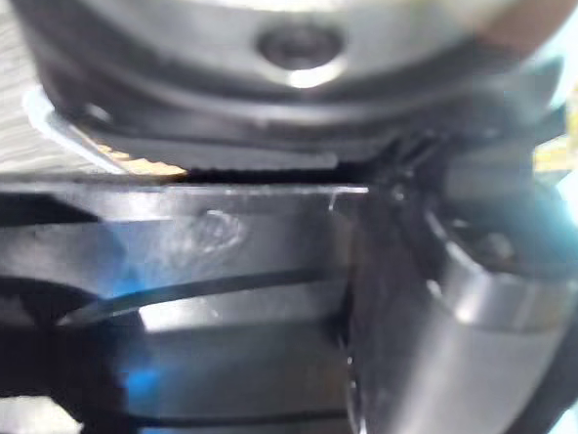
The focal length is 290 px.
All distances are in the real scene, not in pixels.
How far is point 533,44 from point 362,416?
6.63 inches

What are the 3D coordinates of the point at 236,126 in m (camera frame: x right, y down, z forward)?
(-0.014, -0.025, 0.083)

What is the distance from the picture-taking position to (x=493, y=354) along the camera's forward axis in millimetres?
43

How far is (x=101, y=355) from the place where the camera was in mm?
112

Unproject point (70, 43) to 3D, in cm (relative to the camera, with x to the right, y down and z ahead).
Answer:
(-8.2, -6.5, 11.4)

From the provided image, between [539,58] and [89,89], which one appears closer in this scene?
[89,89]

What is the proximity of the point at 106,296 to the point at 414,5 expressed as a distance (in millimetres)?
131

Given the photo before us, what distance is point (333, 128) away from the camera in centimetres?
8.5

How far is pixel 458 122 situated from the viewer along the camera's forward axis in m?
0.106

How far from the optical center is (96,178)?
0.276ft

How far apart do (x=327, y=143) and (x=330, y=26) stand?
4.2cm

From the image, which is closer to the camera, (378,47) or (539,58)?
(378,47)

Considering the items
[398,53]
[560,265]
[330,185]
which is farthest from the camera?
[398,53]

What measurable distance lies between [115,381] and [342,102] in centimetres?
14.3

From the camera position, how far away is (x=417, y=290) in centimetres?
5.0

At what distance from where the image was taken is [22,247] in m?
0.119

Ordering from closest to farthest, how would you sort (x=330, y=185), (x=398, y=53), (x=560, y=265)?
(x=560, y=265)
(x=330, y=185)
(x=398, y=53)

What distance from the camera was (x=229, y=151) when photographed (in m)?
0.083

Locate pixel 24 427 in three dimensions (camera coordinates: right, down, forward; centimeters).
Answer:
(-9.8, 7.8, 10.4)

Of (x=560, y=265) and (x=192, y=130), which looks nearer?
(x=560, y=265)

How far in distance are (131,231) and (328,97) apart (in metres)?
0.071

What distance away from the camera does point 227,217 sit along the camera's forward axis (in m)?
0.088
